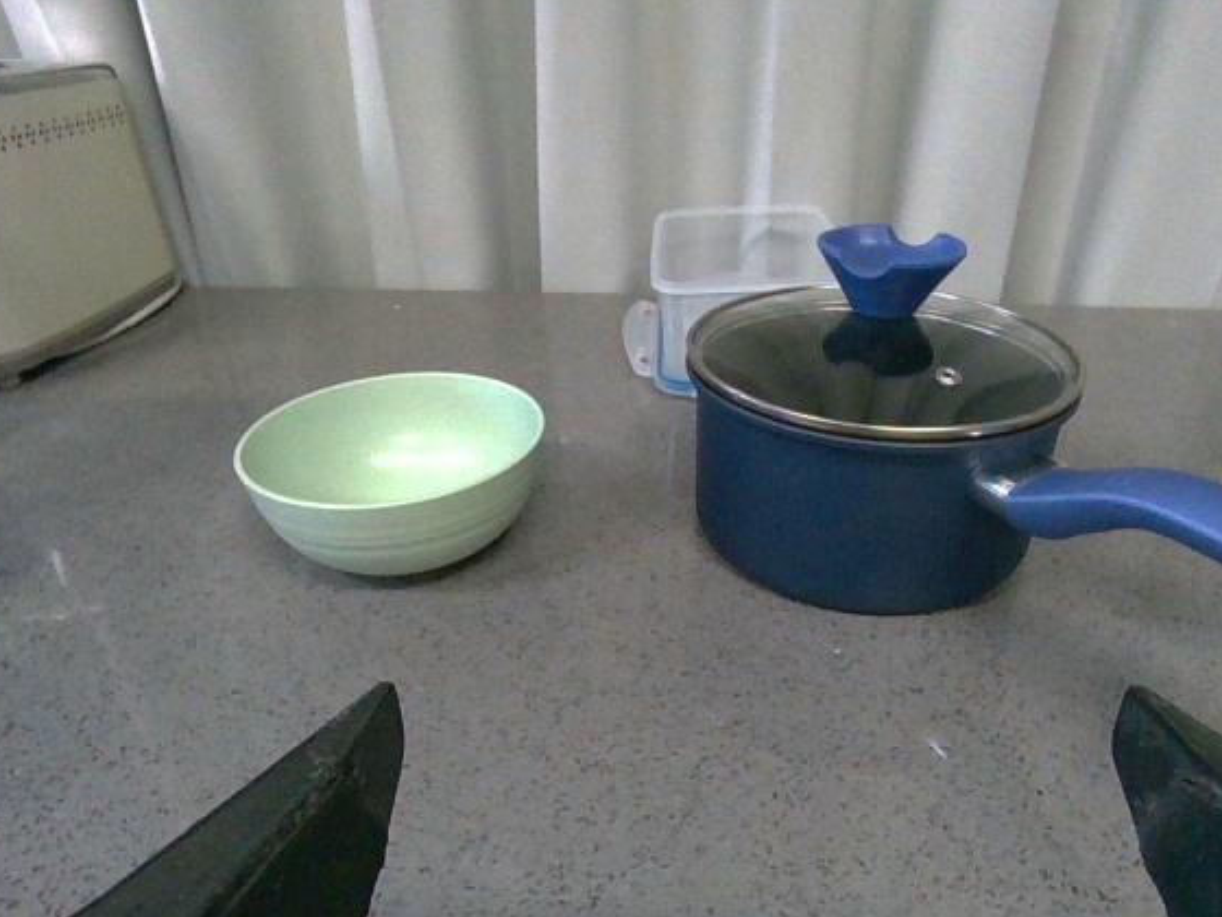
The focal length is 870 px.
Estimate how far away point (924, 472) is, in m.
0.316
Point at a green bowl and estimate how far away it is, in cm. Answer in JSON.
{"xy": [393, 474], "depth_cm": 43.8}
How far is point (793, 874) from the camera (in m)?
0.254
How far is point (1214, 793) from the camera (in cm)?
8.3
